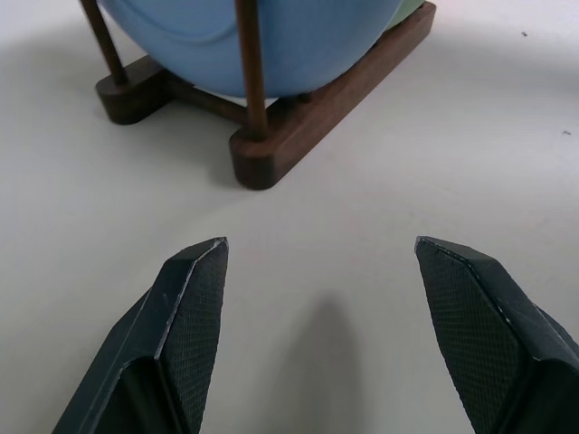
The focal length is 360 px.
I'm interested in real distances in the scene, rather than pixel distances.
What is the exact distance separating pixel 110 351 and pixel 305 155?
0.144 m

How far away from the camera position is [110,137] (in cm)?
20.0

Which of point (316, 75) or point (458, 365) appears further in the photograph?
point (316, 75)

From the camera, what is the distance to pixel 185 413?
0.213 feet

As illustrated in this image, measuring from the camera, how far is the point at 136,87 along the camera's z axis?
0.202m

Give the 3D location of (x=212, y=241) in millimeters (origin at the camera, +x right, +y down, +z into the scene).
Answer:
(-21, 6, 97)

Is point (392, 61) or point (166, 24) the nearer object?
point (166, 24)

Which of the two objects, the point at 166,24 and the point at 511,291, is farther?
the point at 166,24

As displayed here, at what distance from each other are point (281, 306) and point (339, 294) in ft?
0.071

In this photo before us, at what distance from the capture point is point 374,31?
0.454 ft

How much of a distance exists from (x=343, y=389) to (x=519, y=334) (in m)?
0.063

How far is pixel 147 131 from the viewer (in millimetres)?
203

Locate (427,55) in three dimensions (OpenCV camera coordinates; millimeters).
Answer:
(98, -117, 253)

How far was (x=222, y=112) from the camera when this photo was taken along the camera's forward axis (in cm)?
19.7

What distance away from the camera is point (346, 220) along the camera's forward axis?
0.156 meters

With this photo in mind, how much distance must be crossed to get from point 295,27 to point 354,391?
0.404 ft

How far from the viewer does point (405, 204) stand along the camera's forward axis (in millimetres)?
161

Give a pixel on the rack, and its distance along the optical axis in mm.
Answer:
(317, 108), 186 mm
